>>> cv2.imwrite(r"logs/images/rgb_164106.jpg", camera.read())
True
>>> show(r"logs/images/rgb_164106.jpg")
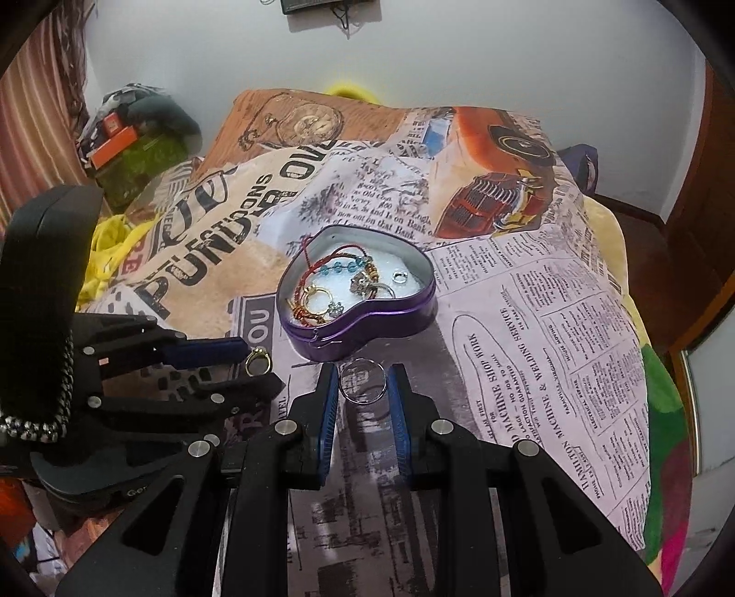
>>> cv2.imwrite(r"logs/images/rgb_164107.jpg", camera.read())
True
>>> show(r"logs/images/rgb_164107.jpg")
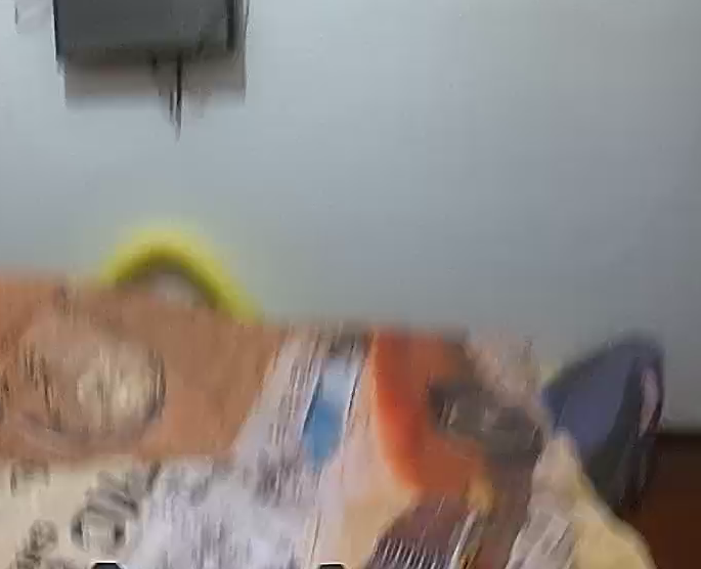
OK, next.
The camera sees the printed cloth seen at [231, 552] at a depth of 40.2 cm.
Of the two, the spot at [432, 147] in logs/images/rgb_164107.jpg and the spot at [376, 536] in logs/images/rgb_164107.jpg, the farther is the spot at [432, 147] in logs/images/rgb_164107.jpg.
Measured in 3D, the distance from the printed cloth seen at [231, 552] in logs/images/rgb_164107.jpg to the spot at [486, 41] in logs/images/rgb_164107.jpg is 127.6 cm.
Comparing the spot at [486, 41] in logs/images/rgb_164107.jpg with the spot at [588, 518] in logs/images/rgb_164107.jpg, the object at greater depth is the spot at [486, 41] in logs/images/rgb_164107.jpg.
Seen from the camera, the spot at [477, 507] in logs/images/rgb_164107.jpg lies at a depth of 54.8 cm.
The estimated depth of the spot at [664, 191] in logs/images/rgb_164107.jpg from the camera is 147.5 cm.
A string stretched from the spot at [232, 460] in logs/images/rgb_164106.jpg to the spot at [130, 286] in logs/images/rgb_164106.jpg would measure 20.1 cm.
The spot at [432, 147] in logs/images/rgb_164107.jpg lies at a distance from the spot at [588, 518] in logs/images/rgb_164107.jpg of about 101.7 cm.
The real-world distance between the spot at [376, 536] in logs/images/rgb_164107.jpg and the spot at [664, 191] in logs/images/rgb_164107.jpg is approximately 136.2 cm.
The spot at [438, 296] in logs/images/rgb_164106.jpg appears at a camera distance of 19.7 cm.
